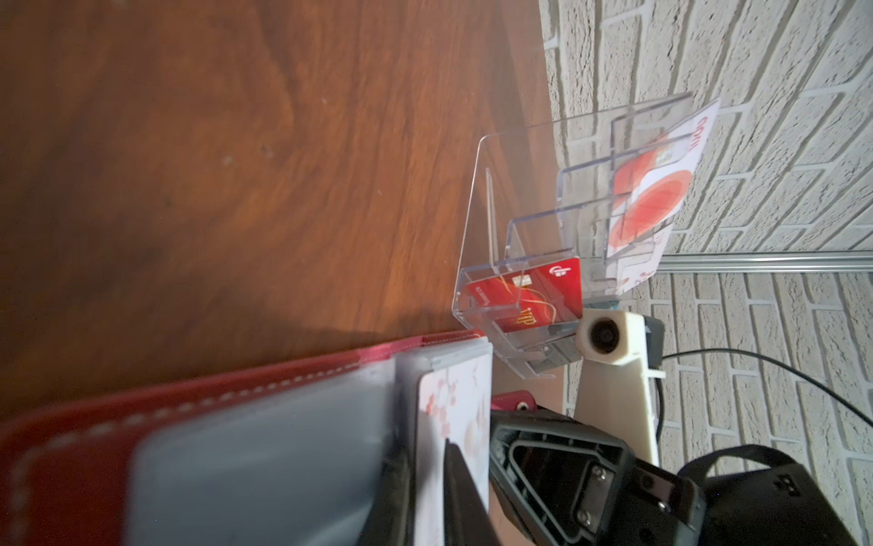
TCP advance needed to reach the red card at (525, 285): 0.08 metres
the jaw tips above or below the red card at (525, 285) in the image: below
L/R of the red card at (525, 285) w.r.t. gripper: right
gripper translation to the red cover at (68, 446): 0.05 metres to the left / 0.05 metres up / 0.03 metres back
